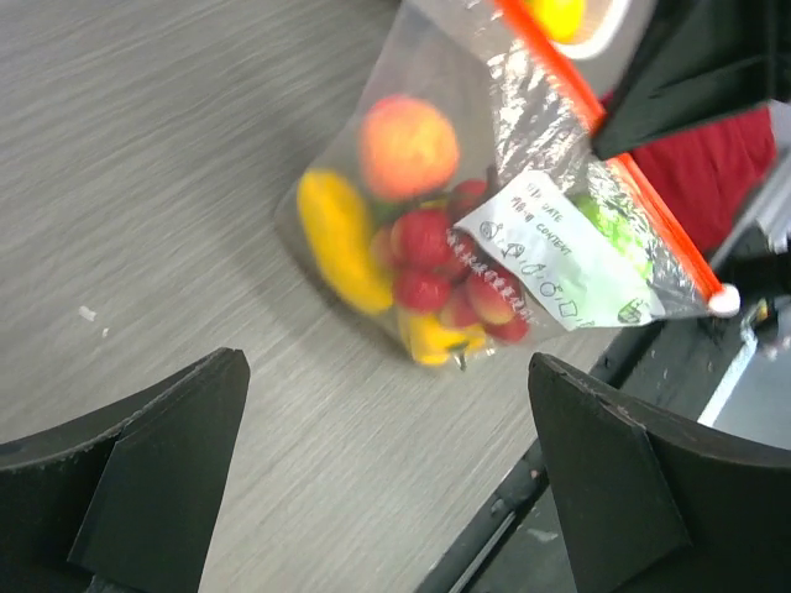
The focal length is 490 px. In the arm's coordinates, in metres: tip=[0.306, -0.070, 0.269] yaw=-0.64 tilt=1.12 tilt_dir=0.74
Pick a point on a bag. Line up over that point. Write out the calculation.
Bag: at (462, 216)
Going straight down, the gripper lands at: (268, 385)
Offset right in the image ≈ 0.082 m
Offset up in the image ≈ 0.091 m
Image right, in the arm's axes = (cos(yaw), sin(yaw)) = (cos(-0.64), sin(-0.64)) = (0.802, -0.597)
Image up, in the arm's axes = (-sin(yaw), cos(yaw)) = (0.597, 0.802)
Move = offset right · image right + offset up · image up = 0.082 · (0.802, -0.597) + 0.091 · (0.597, 0.802) = (0.120, 0.024) m
New position = tip + move = (0.306, -0.070) + (0.120, 0.024) = (0.426, -0.046) m
Length of the move = √(0.120² + 0.024²) = 0.122 m
Lined up before moving (within 0.02 m)? 0.122 ≥ 0.02, so no
